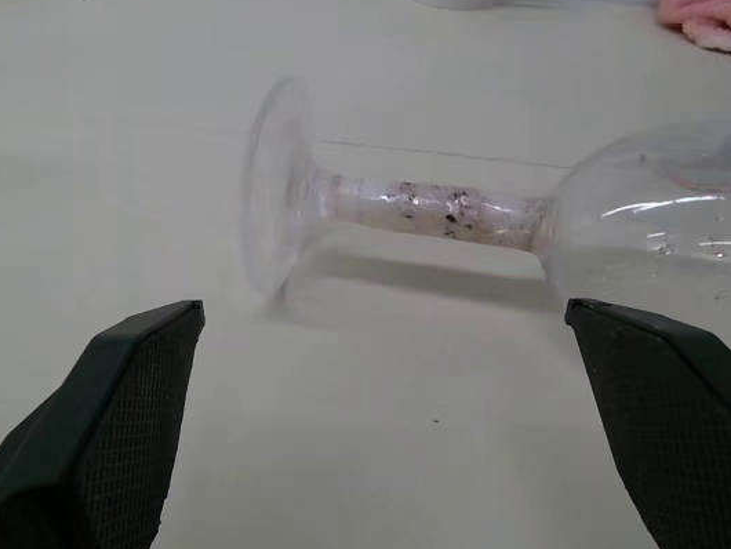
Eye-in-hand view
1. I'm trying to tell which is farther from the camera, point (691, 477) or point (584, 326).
point (584, 326)
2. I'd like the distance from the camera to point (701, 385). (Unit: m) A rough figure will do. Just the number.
0.07
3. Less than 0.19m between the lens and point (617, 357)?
Yes
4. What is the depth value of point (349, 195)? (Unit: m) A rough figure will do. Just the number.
0.17
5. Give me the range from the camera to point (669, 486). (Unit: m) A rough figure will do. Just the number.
0.08
